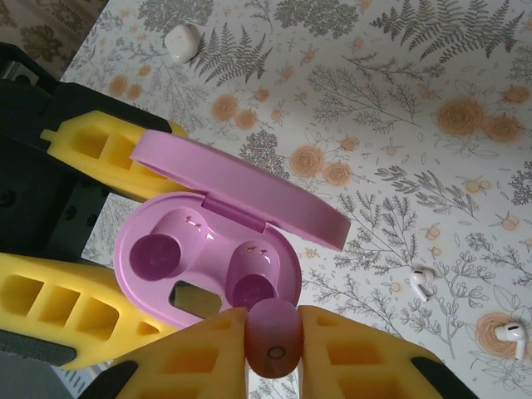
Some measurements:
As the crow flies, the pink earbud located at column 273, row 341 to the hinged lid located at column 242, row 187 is 4 cm.
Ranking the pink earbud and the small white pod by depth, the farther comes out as the small white pod.
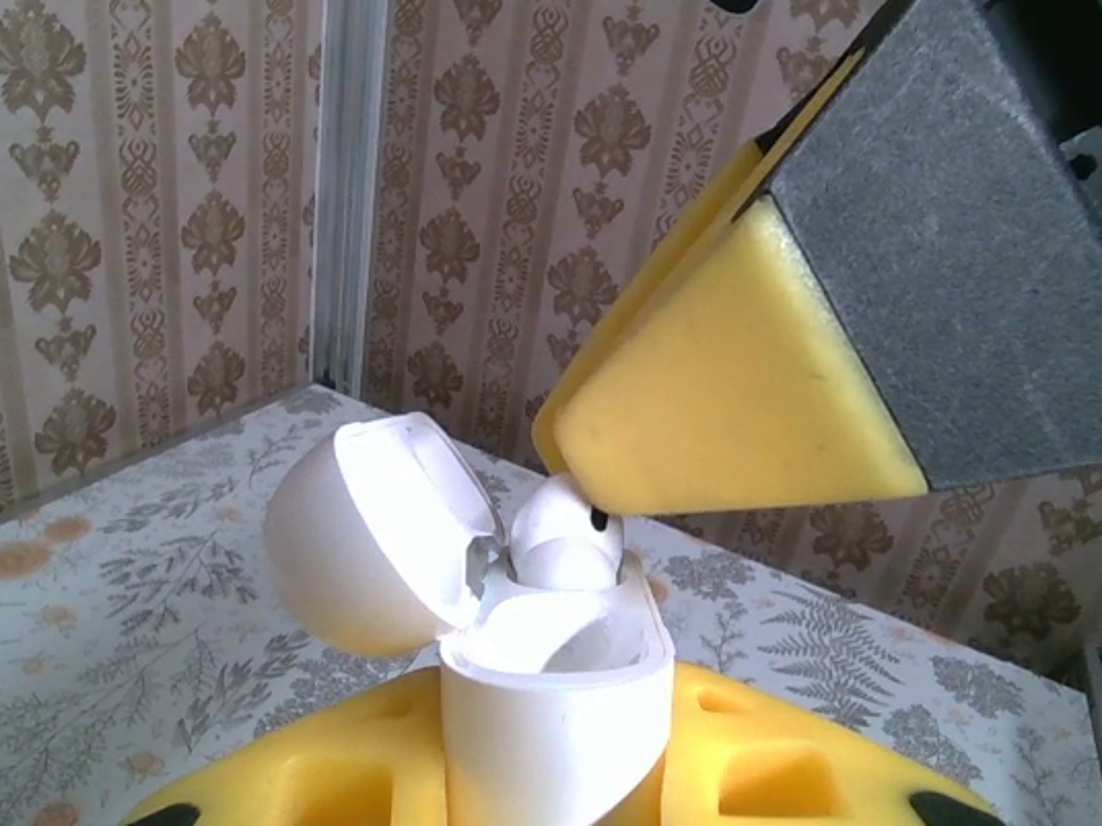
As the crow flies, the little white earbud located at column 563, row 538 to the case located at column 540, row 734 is 3 cm.
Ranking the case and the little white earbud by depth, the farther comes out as the little white earbud.
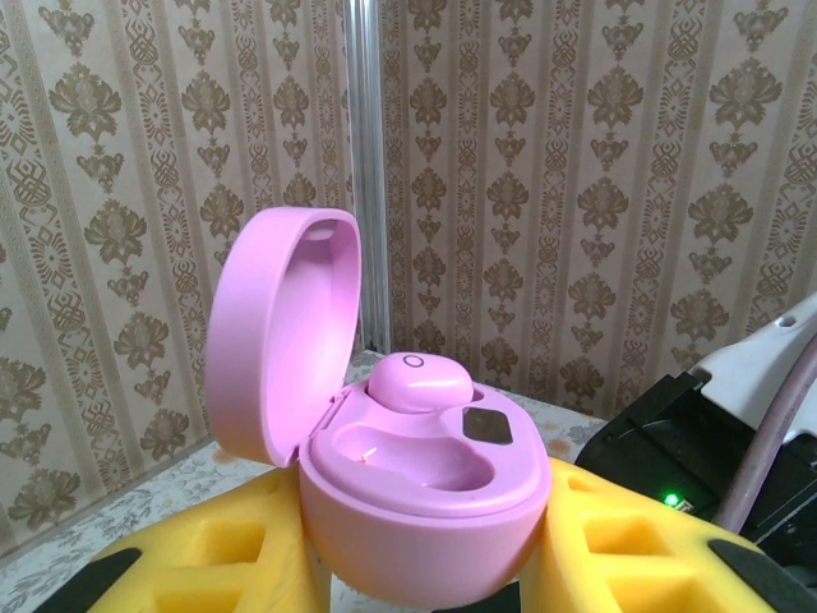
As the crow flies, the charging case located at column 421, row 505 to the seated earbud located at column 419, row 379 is 3 cm.
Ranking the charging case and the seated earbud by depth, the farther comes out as the seated earbud.
